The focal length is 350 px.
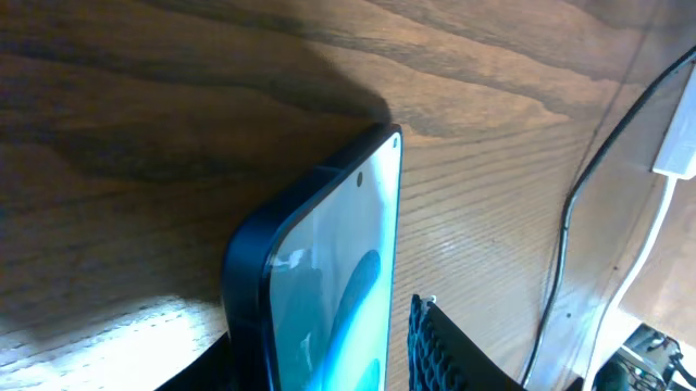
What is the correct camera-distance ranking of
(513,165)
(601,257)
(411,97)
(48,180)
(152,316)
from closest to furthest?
(48,180), (152,316), (411,97), (513,165), (601,257)

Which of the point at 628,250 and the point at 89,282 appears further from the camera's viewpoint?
the point at 628,250

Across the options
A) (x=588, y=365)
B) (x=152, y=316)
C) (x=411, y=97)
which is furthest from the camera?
(x=588, y=365)

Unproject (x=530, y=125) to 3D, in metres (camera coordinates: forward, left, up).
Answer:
(0.164, -0.084, 0.033)

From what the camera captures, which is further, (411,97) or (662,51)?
(662,51)

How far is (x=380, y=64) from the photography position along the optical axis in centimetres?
10.1

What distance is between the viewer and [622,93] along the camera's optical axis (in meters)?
0.220

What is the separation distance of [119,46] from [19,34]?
1.3cm

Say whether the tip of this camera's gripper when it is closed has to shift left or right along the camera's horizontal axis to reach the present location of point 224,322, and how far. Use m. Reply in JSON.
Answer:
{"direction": "left", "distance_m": 0.035}

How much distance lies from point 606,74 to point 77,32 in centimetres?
23.6

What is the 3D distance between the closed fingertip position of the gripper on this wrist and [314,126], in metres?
0.053

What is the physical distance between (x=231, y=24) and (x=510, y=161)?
5.39 inches

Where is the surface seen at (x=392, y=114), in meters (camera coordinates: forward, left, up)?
(0.110, -0.013, 0.025)

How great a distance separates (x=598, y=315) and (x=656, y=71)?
0.300 m

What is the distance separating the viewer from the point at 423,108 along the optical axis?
0.118m

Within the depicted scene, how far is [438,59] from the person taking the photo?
11.4 cm

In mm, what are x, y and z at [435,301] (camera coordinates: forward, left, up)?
(169, -41, -51)

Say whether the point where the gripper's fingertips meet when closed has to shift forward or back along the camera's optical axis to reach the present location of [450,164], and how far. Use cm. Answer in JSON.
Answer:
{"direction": "forward", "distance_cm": 4.3}

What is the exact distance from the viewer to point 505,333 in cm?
24.5

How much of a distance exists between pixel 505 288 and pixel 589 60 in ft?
0.439

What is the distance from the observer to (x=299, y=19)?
83 millimetres

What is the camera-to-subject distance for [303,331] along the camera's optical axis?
65mm

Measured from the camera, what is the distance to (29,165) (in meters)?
0.063

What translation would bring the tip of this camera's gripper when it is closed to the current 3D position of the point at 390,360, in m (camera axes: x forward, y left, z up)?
(0.067, -0.019, -0.042)

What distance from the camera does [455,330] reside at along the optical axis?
0.253 feet

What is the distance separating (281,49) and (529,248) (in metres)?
0.194

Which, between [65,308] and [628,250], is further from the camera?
[628,250]
